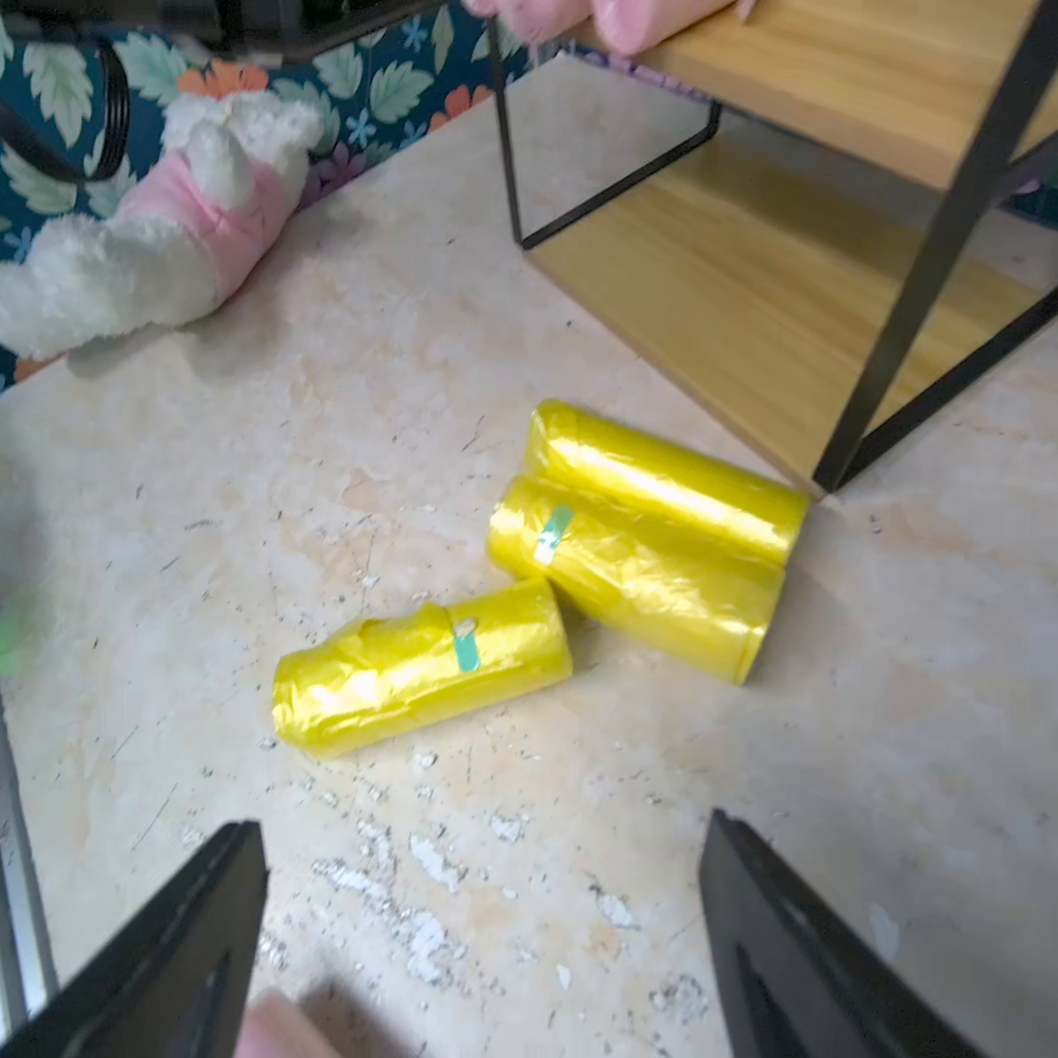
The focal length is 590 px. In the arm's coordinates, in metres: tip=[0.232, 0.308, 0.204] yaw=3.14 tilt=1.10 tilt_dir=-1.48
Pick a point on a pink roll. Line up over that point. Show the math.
Pink roll: pixel (635, 34)
Going straight down, the gripper lands at: (550, 929)
Gap right in the image: about 0.070 m
Gap up in the image: about 0.285 m
Image right, in the arm's axes = (cos(yaw), sin(yaw)) = (cos(3.14), sin(3.14)) = (-1.000, 0.002)
Image up, in the arm's axes = (-sin(yaw), cos(yaw)) = (-0.002, -1.000)
Move = gap right * image right + gap up * image up = 0.070 * (-1.000, 0.002) + 0.285 * (-0.002, -1.000) = (-0.071, -0.285) m
New position = tip + move = (0.232, 0.308) + (-0.071, -0.285) = (0.161, 0.023) m
Length of the move = sqrt((-0.071)^2 + (-0.285)^2) = 0.294 m
Already lined up (within 0.02 m)? 0.294 >= 0.02, so no
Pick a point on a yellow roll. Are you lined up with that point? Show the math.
Yellow roll: pixel (399, 674)
Going straight down, the gripper lands at: (550, 929)
Gap right in the image: about -0.058 m
Gap up in the image: about 0.088 m
Image right, in the arm's axes = (cos(yaw), sin(yaw)) = (cos(3.14), sin(3.14)) = (-1.000, 0.002)
Image up, in the arm's axes = (-sin(yaw), cos(yaw)) = (-0.002, -1.000)
Move = gap right * image right + gap up * image up = -0.058 * (-1.000, 0.002) + 0.088 * (-0.002, -1.000) = (0.058, -0.088) m
New position = tip + move = (0.232, 0.308) + (0.058, -0.088) = (0.290, 0.220) m
Length of the move = sqrt(0.058^2 + (-0.088)^2) = 0.105 m
Lined up (within 0.02 m)? 0.105 >= 0.02, so no
